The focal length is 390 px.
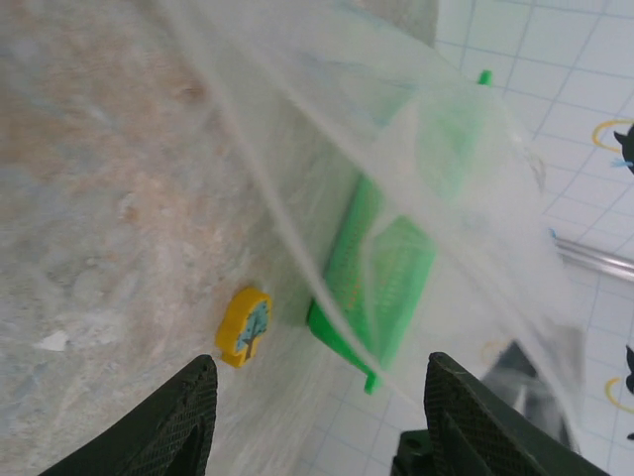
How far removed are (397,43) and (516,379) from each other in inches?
13.32

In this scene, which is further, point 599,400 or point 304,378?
point 599,400

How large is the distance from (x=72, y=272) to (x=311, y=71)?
190 mm

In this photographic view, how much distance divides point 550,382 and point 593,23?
52.6 cm

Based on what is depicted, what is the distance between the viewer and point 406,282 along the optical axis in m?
0.40

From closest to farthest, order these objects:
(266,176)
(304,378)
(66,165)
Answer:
(66,165) → (266,176) → (304,378)

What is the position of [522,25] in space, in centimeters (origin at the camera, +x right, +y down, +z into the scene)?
(28.7, -29.8, 53.4)

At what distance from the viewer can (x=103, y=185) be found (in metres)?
0.14

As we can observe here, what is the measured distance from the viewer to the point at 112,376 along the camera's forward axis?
18.1 centimetres

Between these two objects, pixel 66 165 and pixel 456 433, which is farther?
pixel 66 165

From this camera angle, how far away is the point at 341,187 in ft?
1.31

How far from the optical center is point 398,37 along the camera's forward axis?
15.62 inches

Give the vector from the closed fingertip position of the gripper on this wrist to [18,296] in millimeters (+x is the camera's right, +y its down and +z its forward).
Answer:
(-100, -14, 31)

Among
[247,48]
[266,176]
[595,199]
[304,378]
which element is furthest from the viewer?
[595,199]

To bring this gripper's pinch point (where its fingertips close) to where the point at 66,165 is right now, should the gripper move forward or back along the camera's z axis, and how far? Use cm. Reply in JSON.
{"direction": "forward", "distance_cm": 3.2}

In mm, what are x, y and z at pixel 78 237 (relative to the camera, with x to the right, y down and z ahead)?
(-86, -1, 140)

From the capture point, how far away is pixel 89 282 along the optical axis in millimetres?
151

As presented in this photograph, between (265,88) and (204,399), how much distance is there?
0.581 ft

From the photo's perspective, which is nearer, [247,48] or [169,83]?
[169,83]

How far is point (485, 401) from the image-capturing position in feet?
0.23

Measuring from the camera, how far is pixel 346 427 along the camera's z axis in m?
0.80

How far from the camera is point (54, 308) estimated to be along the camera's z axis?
0.14 m

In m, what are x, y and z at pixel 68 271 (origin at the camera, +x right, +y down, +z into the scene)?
(-0.090, 0.011, 0.141)

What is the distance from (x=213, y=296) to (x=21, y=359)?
0.11m

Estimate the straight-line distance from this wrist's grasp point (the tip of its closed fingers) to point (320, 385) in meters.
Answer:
0.61

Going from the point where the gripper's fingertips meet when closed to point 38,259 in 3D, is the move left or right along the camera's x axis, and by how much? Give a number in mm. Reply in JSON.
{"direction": "left", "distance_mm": 95}

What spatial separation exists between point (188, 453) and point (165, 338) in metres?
0.14
